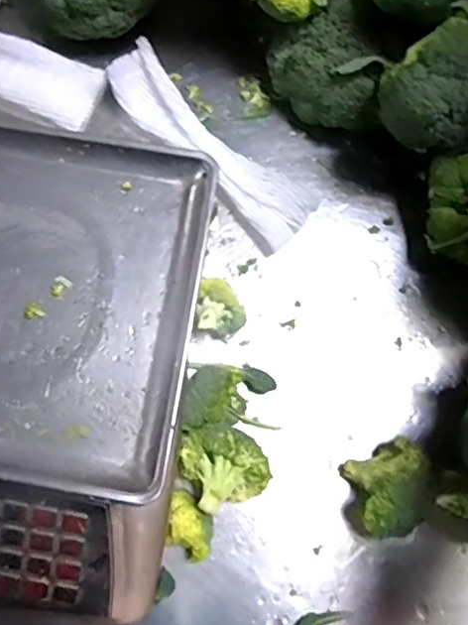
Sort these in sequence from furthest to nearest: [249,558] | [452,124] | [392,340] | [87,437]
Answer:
[392,340] → [249,558] → [452,124] → [87,437]

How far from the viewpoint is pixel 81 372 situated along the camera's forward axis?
41.0cm

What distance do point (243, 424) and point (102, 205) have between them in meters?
0.216

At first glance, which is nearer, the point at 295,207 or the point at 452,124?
the point at 452,124

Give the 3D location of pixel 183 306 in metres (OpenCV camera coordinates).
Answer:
(-0.034, -0.005, 0.415)

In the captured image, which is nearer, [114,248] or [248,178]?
[114,248]

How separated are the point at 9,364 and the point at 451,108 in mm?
357

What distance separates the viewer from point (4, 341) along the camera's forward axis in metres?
0.410

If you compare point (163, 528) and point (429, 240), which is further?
point (429, 240)

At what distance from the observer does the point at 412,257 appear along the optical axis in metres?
0.558

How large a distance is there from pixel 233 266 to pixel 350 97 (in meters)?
0.178

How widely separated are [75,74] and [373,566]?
503 mm

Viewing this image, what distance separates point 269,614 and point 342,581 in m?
0.063

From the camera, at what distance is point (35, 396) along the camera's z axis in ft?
1.324

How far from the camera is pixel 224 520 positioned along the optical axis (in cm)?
49.6

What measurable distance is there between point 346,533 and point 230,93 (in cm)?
40.5

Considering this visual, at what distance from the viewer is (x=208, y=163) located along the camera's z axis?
0.435 metres

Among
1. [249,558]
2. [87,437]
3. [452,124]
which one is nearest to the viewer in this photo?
[87,437]

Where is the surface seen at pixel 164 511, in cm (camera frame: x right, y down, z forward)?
(-5.3, 14.8, 46.5)

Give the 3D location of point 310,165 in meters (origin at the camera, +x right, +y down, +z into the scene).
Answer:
(0.072, -0.140, 0.576)

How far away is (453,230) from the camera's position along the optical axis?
507 millimetres

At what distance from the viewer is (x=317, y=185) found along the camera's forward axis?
0.567 meters

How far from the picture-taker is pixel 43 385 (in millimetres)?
406
